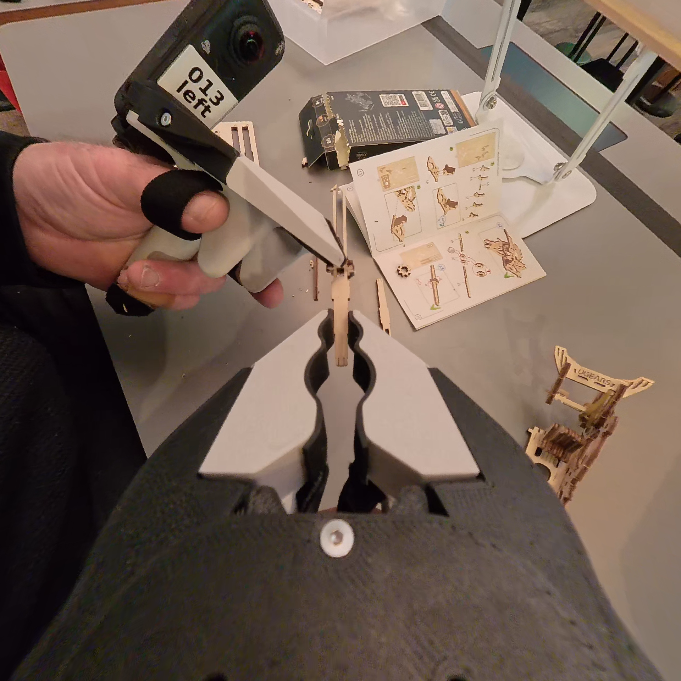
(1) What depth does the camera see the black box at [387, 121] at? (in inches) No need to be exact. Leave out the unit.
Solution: 13
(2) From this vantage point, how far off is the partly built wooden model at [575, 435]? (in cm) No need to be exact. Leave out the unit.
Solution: 21
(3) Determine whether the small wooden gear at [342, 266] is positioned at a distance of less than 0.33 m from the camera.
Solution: yes
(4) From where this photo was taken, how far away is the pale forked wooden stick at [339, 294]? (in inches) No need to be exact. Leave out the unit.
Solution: 5
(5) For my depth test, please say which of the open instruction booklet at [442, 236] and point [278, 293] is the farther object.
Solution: open instruction booklet at [442, 236]
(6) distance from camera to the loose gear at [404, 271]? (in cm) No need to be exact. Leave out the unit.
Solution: 29
